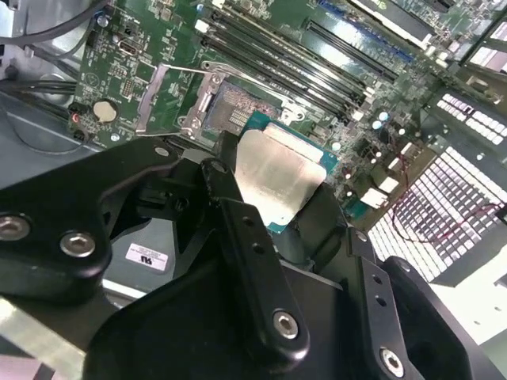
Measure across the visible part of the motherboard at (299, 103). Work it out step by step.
Real span ≈ 32.2 cm
Edge pixels: (75, 103), (427, 103)
Span in the image = 427 − 75 = 352 px
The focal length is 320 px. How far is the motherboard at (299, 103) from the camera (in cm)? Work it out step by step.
Depth = focal length × real span ÷ span in the image = 320 × 32.2 ÷ 352 = 29.3 cm
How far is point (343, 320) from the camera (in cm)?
8.3
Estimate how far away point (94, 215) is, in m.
0.07
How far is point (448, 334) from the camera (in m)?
0.09
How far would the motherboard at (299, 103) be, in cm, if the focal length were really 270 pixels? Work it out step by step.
Depth = focal length × real span ÷ span in the image = 270 × 32.2 ÷ 352 = 24.7 cm
